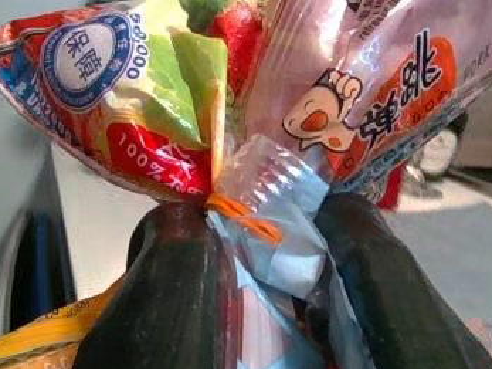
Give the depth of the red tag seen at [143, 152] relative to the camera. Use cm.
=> approx. 9.1 cm
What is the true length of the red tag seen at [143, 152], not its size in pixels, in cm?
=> approx. 1.8 cm
